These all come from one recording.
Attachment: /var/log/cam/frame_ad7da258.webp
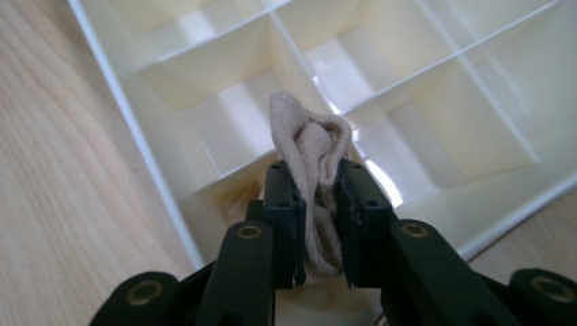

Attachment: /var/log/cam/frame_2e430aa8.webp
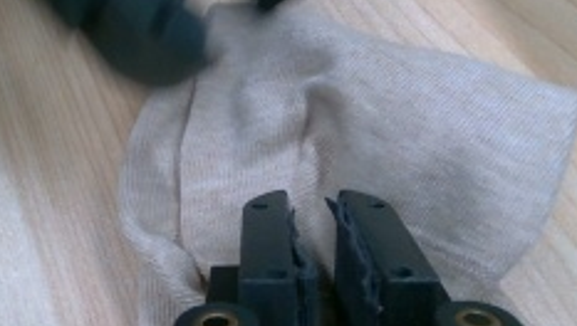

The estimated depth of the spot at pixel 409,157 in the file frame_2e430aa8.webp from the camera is 9.3 cm.
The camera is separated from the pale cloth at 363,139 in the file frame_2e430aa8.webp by 9.7 cm.
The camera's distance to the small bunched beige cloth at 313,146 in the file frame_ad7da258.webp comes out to 9.6 cm.
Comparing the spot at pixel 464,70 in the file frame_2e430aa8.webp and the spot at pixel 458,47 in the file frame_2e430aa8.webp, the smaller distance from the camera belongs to the spot at pixel 464,70 in the file frame_2e430aa8.webp.
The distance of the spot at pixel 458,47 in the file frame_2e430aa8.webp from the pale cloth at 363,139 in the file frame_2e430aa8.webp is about 7.2 cm.
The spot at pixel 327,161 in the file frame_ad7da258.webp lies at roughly 9.7 cm from the camera.
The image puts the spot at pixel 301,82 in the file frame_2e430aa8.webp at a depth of 10.5 cm.
